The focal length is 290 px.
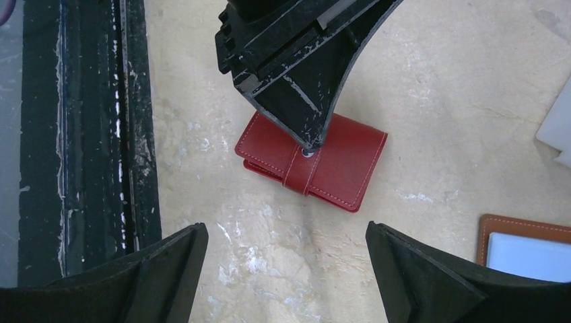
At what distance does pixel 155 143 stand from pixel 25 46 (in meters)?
0.198

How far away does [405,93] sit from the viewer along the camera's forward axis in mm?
257

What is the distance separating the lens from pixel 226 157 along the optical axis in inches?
10.80

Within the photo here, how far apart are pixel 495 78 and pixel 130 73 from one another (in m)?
0.350

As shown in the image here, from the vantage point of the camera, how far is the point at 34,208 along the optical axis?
0.289 metres

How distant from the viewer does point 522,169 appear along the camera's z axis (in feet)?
0.766

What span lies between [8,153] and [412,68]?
41.4cm

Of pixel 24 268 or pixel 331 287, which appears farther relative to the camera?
pixel 24 268

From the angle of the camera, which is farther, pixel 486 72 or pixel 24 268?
pixel 24 268

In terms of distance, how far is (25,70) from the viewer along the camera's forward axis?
31.6cm

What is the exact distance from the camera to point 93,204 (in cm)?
28.4

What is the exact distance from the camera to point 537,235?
0.220 metres

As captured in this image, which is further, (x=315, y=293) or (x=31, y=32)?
(x=31, y=32)

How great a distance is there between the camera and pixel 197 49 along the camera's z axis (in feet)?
0.973

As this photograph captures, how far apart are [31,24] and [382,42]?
0.383m

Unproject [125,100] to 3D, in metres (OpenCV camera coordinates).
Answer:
(-0.172, -0.067, 0.303)

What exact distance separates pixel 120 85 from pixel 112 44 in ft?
0.159

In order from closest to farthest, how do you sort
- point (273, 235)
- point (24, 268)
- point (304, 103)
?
point (304, 103) → point (273, 235) → point (24, 268)

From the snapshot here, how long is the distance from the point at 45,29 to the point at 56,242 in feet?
0.768

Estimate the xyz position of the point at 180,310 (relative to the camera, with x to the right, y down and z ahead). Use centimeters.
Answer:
(-4.3, 5.7, 11.3)

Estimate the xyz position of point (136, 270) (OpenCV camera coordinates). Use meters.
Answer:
(-0.045, 0.031, 0.085)

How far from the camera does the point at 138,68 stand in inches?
12.01

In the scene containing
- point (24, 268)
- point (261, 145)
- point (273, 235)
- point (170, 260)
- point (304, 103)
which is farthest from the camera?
point (24, 268)
